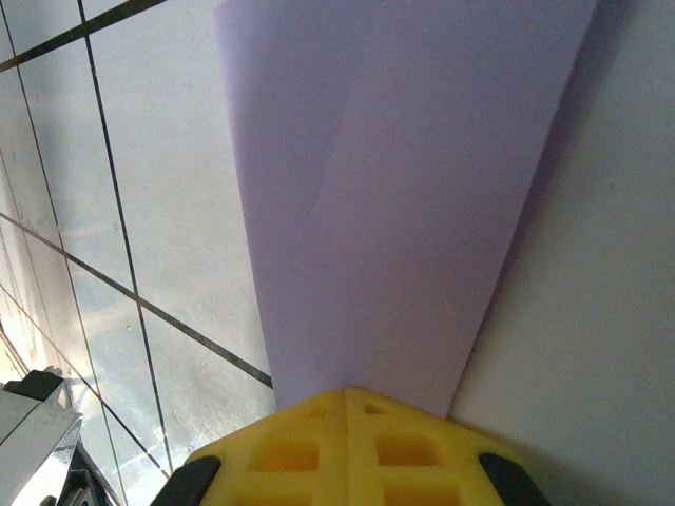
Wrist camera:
What is the depth separation between the paper seen at x=401, y=190 and the spot at pixel x=276, y=175, the farther of the two? A rough figure will do. Tell me briefly.
About 21 mm further away.

Between the spot at pixel x=254, y=431 and the spot at pixel x=168, y=465, which is at greater depth? Tell me briefly.
The spot at pixel x=168, y=465 lies farther out.

How far does the spot at pixel x=402, y=335 lie from the point of view of this shot? A rough figure will do. Tell me briefly.
Its depth is about 79 mm.

Tell me how far it is between the paper seen at x=401, y=190 and the spot at pixel x=302, y=427. A rough figure will do. Tell me briefly.
Estimated: 44 mm.

Depth-wise, which is further back, the spot at pixel x=219, y=33 or the spot at pixel x=386, y=448? Tell me briefly.
The more distant is the spot at pixel x=219, y=33.

